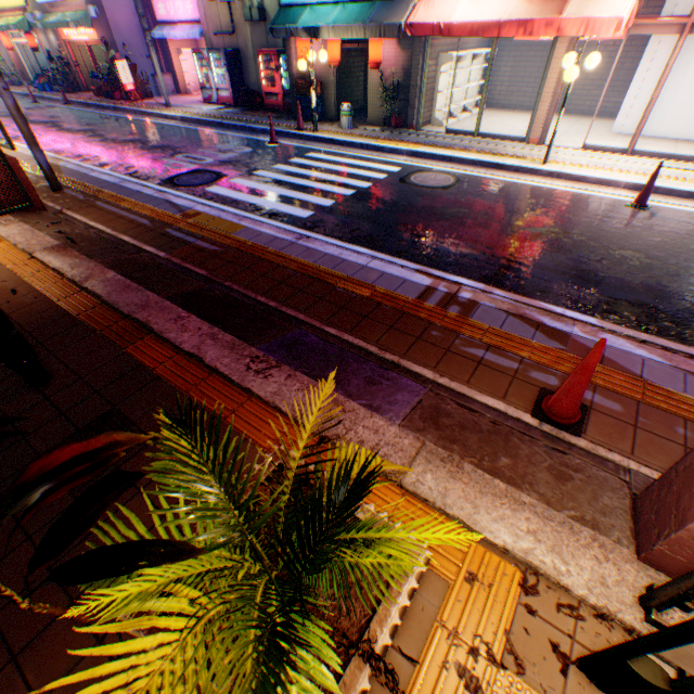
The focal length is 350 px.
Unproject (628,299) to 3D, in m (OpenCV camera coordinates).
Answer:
(3.84, -0.64, 4.73)

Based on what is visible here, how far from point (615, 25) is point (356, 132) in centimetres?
711

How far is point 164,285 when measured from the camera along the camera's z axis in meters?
4.44

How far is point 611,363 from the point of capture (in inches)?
139

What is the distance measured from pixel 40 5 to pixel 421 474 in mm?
32063

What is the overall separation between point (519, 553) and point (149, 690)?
6.28ft

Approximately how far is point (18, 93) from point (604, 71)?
107 ft

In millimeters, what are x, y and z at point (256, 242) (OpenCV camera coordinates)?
(-1494, -1727, 5727)

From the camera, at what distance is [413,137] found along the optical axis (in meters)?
11.4

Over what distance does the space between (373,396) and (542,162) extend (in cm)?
895

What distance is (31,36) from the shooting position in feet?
70.6

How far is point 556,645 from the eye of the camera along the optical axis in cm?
179

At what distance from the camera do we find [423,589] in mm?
1976

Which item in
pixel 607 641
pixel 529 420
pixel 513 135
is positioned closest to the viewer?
pixel 607 641

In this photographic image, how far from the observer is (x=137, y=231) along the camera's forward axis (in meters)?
6.11

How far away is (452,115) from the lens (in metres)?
13.2

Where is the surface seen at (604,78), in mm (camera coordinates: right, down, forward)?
(9393, -9789, 12656)

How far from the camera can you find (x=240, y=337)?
11.7 ft

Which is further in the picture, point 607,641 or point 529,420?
point 529,420

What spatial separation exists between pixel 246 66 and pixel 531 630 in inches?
823

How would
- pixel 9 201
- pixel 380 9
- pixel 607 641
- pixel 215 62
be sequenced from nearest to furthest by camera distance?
1. pixel 607 641
2. pixel 9 201
3. pixel 380 9
4. pixel 215 62

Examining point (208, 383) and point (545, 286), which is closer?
point (208, 383)

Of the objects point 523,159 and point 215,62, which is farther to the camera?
point 215,62
